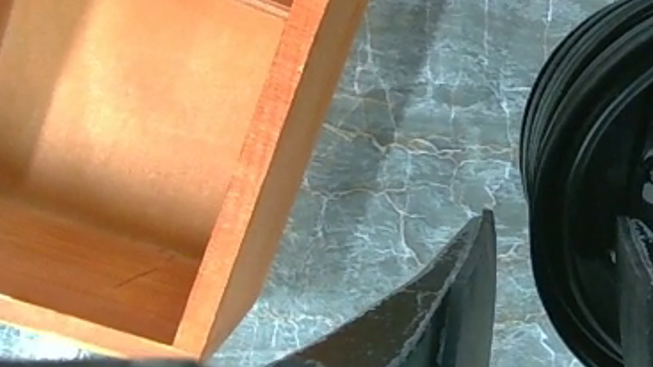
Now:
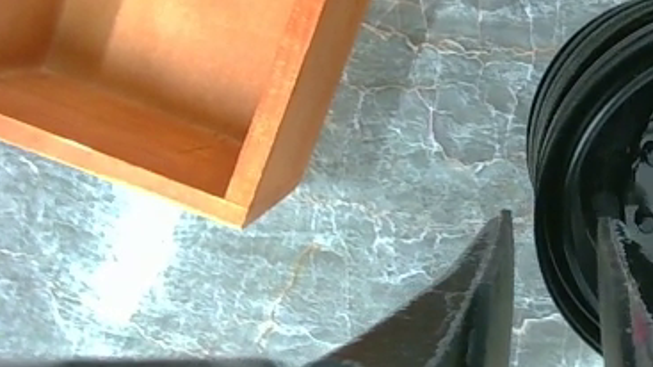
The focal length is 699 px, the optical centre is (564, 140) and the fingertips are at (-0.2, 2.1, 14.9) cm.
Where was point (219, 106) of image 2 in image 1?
[165, 218]
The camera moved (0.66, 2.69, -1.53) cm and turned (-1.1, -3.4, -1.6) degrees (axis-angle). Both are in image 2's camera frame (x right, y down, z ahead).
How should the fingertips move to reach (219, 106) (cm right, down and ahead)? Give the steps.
In image 1: (165, 218)
Lens distortion: small
Corrected for the turn = (165, 218) rotated by (1.1, 3.4, 1.6) degrees = (217, 192)
Parallax in y = 192 − 106 = 86 px
Pixels from centre = 192 − 140 = 52 px
Depth = (focal length × move down − pixels from centre × move ahead) / parallax = (699 × 2.69 − 52 × (-1.53)) / 86 = (1880.31 − (-79.56)) / 86 = 1959.87 / 86 = 22.8 cm
Right of the camera = (x − centre x) × depth / focal length = (219 − 564) × 22.8 / 699 = -11.3 cm
Down from the camera = (y − centre y) × depth / focal length = (106 − 140) × 22.8 / 699 = -1.1 cm
From the fingertips = (right, down, depth) − fingertips = (-11.3, -1.1, 22.8) − (-0.2, 2.1, 14.9) = (-11.1, -3.2, 7.9) cm
Is that point where the fingertips would close? no
